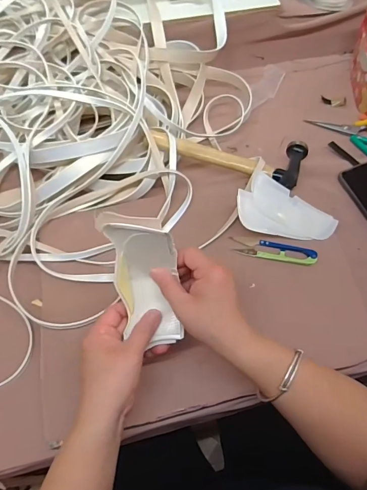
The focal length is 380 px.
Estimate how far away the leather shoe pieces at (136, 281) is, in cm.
38.0
